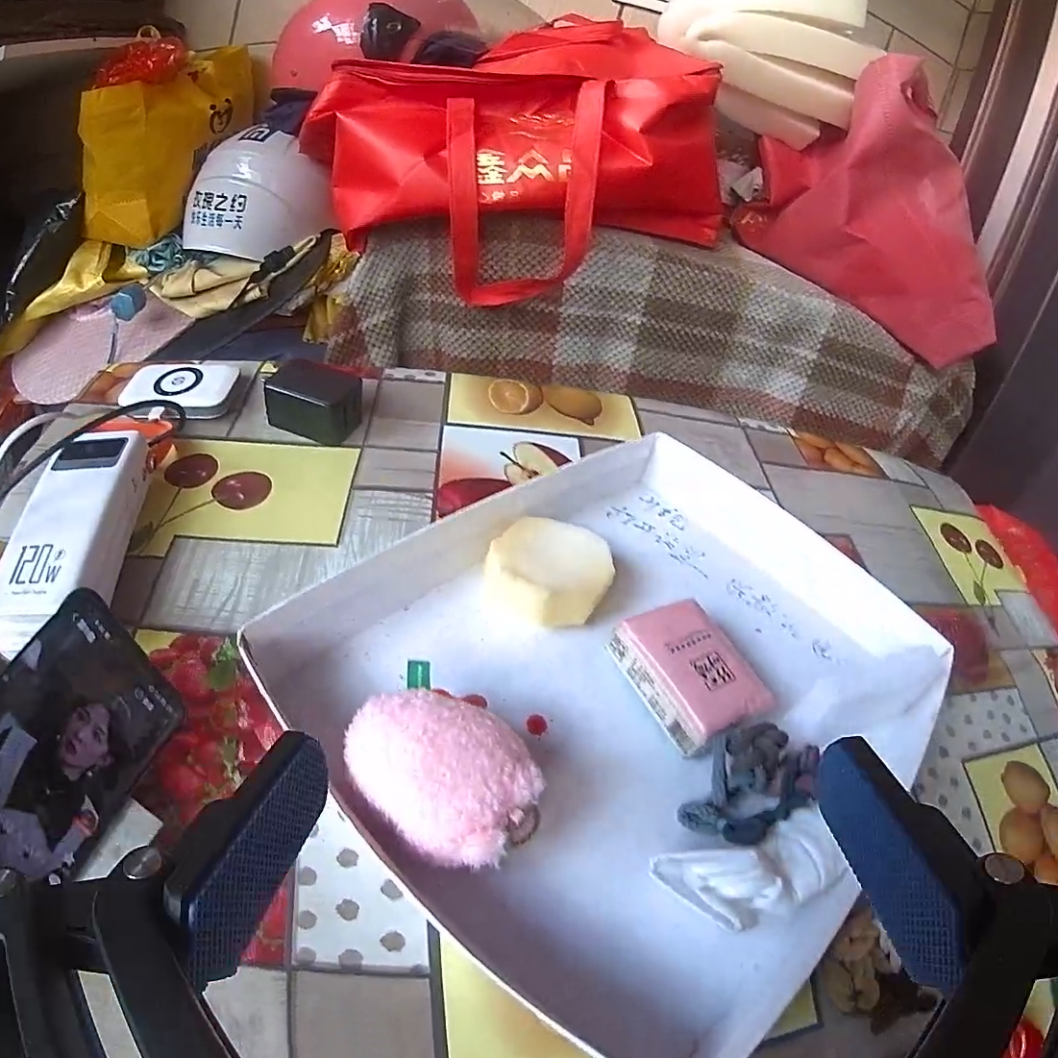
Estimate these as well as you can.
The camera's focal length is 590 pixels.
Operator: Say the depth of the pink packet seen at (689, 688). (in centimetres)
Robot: ~25.9 cm
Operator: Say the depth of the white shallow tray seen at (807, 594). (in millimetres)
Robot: ~362 mm
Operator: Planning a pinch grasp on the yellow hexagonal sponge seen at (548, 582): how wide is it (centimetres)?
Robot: ~6.4 cm
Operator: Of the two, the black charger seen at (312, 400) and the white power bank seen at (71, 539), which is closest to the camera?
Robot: the white power bank
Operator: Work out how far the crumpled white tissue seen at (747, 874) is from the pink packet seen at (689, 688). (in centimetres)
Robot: ~9.2 cm
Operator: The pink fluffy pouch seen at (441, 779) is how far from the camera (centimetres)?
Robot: ~19.3 cm
